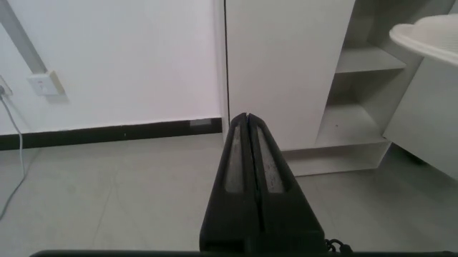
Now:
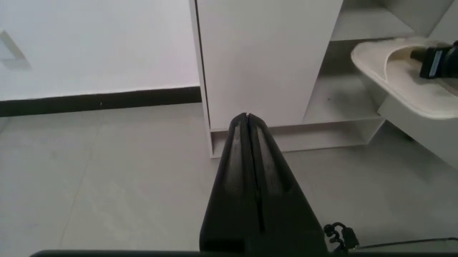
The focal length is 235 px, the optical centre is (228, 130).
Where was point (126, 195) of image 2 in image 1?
[149, 218]
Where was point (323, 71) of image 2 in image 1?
[328, 101]
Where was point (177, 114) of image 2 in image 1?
[196, 143]
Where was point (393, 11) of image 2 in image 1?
[385, 49]
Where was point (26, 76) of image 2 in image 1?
[63, 110]
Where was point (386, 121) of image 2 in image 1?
[392, 144]
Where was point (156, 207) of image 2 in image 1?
[178, 229]
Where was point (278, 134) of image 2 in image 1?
[292, 158]
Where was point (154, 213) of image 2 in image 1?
[177, 235]
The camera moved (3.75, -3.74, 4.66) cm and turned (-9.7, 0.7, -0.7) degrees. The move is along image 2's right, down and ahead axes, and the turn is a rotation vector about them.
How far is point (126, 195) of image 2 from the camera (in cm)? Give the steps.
Same point in image 1: (149, 218)
Lens distortion: small
Corrected for the turn = (149, 218) rotated by (9.7, -0.7, 0.7) degrees = (149, 174)
Shift in x = 149 - 126 = 23 px
Pixels from centre = 149 - 228 = -79 px
Depth = (focal length · move right - pixels from centre · move ahead) / shift = (235 · 3.75 - (-79) · 4.66) / 23 = (881.25 - (-368.14)) / 23 = 1249.39 / 23 = 54.3 cm
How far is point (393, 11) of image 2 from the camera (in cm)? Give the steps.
Same point in image 1: (385, 49)
Lens distortion: small
Corrected for the turn = (385, 49) rotated by (9.7, -0.7, 0.7) degrees = (394, 4)
Shift in y = 4 - 11 = -7 px, too small to triangulate
Depth by eye ≈ 46.4 cm
